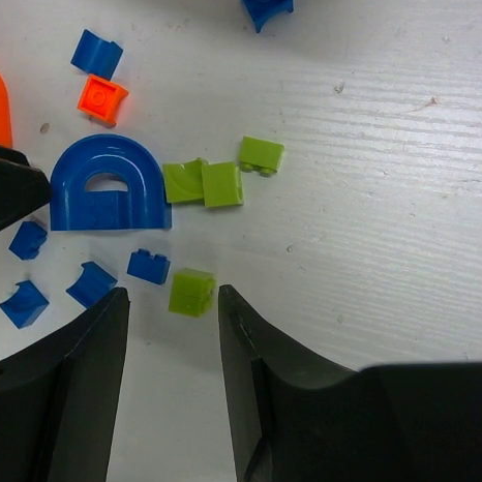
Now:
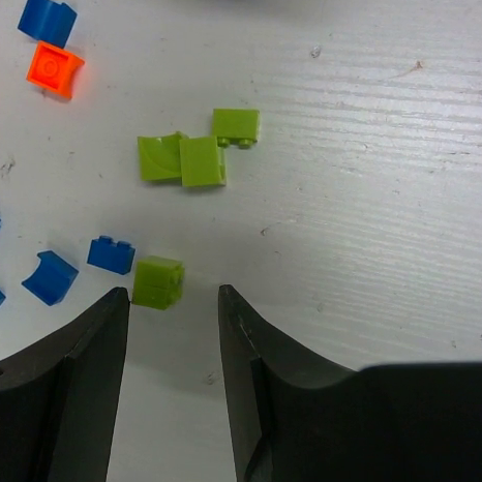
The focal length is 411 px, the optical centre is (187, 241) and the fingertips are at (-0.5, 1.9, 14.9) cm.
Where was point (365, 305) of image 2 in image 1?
[383, 318]
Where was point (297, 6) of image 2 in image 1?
[323, 47]
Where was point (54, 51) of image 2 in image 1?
[103, 83]
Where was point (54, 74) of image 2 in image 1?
[102, 104]
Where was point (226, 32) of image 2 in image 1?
[257, 68]
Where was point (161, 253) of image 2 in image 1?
[194, 265]
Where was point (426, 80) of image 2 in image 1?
[440, 114]
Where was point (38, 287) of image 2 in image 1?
[81, 294]
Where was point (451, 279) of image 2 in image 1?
[463, 296]
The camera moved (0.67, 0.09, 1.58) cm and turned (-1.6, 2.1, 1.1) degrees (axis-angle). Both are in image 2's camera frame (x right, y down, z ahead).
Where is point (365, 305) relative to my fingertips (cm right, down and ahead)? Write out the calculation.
Match in image 1: (383, 318)
Lens distortion: small
With the camera's turn undone = (383, 318) rotated by (1.6, -2.1, -1.1) degrees = (365, 301)
Shift in y = 301 - 305 = -4 px, too small to triangulate
Estimated depth ≈ 14.3 cm
Right of the camera = (x - centre x) · depth / focal length = (365 - 187) · 14.3 / 411 = 6.2 cm
Down from the camera = (y - centre y) · depth / focal length = (305 - 241) · 14.3 / 411 = 2.2 cm
Offset = (right, down, depth) - fingertips = (6.2, 2.2, 14.3) - (-0.5, 1.9, 14.9) = (6.7, 0.3, -0.6) cm
Between the fingers? no
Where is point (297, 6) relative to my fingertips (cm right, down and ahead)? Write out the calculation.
Match in image 1: (323, 47)
Lens distortion: small
With the camera's turn undone = (323, 47) rotated by (1.6, -2.1, -1.1) degrees = (304, 33)
Shift in y = 33 - 6 = 27 px
Pixels from centre = 33 - 241 = -208 px
Depth = (focal length · move down - pixels from centre · move ahead) / shift = (411 · 0.09 - (-208) · 1.58) / 27 = (36.99 - (-328.64)) / 27 = 365.63 / 27 = 13.5 cm
Right of the camera = (x - centre x) · depth / focal length = (297 - 187) · 13.5 / 411 = 3.6 cm
Down from the camera = (y - centre y) · depth / focal length = (6 - 241) · 13.5 / 411 = -7.7 cm
Offset = (right, down, depth) - fingertips = (3.6, -7.7, 13.5) - (-0.5, 1.9, 14.9) = (4.1, -9.6, -1.4) cm
Between the fingers? no
